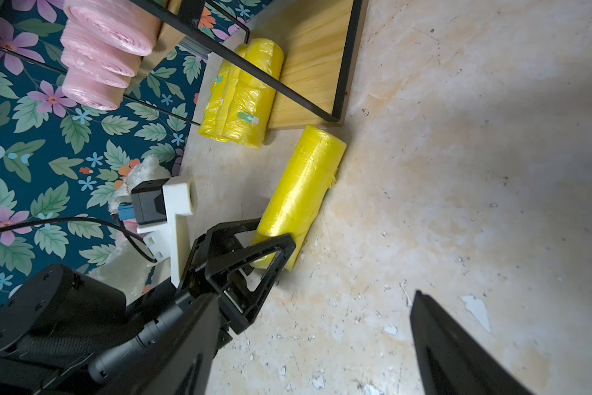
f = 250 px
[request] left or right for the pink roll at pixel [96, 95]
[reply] left
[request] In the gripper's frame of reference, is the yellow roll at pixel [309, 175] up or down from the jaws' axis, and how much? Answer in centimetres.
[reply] down 2.5 cm
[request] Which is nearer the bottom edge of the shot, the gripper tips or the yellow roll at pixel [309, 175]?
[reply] the gripper tips
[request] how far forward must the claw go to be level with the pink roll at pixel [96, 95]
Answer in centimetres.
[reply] ~20.5 cm
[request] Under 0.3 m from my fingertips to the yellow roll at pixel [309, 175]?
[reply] yes
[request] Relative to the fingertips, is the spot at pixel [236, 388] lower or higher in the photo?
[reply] lower
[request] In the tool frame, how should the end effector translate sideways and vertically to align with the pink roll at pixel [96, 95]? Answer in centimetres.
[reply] left 22.8 cm, then up 3.3 cm
